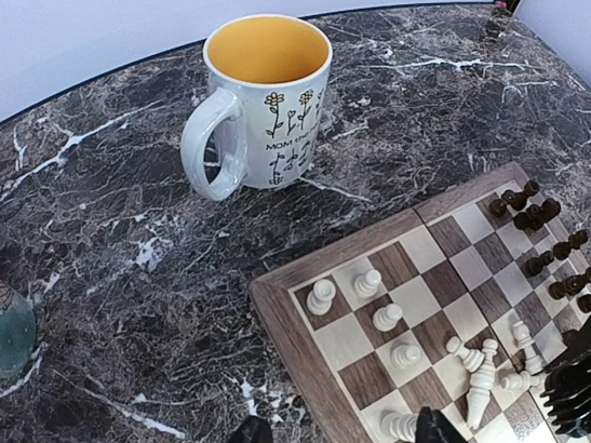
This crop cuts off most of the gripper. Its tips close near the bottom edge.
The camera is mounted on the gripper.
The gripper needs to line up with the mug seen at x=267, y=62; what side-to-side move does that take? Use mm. Left: 58 millimeters
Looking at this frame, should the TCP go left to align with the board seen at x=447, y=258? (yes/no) No
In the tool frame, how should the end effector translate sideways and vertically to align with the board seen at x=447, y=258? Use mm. Right: 83 millimeters; down: 45 millimeters
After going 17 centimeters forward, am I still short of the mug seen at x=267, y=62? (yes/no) Yes
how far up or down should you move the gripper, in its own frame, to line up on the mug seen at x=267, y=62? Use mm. Up: 102 millimeters
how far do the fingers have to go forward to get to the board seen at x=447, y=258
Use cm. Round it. 19 centimeters
